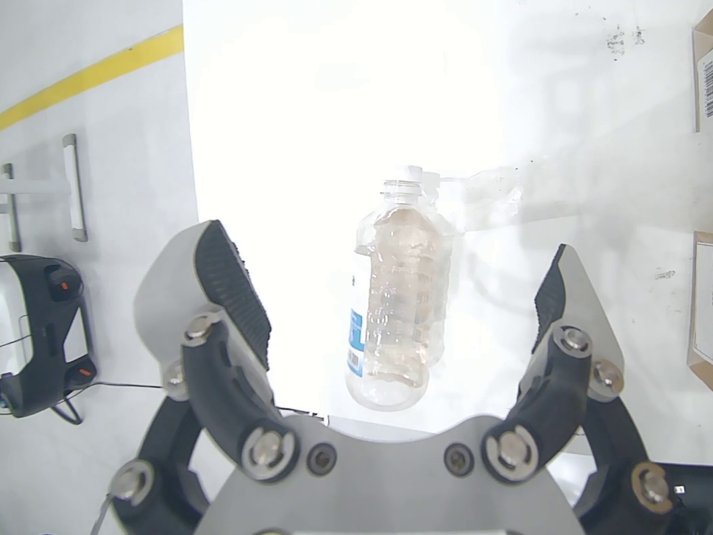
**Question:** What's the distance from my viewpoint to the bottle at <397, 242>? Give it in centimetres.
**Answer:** The bottle at <397, 242> sits about 28.1 centimetres away.

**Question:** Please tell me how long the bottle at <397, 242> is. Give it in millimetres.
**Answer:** Approximately 195 millimetres.

